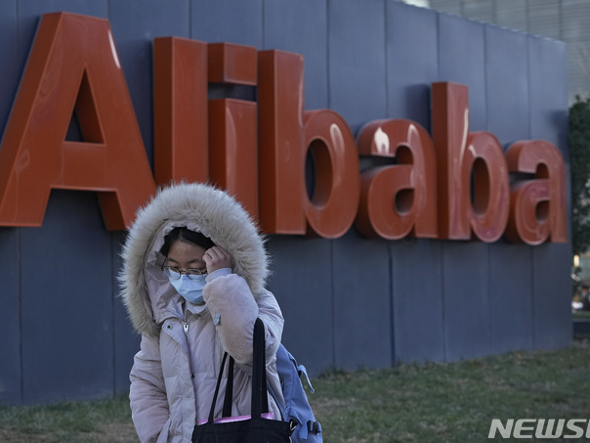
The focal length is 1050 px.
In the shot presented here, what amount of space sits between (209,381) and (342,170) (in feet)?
31.9

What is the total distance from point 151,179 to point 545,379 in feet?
19.6

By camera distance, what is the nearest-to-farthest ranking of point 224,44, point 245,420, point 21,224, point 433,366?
1. point 245,420
2. point 21,224
3. point 224,44
4. point 433,366

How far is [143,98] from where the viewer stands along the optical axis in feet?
37.0

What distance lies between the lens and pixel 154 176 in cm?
1127

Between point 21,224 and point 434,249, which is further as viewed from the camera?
point 434,249

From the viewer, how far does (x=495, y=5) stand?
147 ft

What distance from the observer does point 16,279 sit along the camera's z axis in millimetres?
10025

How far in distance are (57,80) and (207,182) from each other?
5.98ft

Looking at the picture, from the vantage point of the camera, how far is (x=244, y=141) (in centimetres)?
1191

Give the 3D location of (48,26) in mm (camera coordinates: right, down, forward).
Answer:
(-2387, -1881, 10155)

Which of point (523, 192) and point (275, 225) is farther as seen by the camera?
point (523, 192)

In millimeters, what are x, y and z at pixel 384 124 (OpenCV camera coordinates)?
(1196, -1294, 14093)

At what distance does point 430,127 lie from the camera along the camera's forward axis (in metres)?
15.5

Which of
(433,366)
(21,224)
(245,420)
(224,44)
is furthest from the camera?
(433,366)

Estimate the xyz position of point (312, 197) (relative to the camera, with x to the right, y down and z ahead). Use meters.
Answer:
(0.22, -0.31, 13.33)

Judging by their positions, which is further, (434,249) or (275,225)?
(434,249)

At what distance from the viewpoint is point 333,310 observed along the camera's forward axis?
44.9 ft

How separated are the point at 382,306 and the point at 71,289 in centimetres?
529

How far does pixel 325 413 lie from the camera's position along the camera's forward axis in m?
10.5

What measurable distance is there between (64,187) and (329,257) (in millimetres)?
4476

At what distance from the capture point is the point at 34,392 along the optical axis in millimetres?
10159

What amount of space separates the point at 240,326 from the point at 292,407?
432 mm
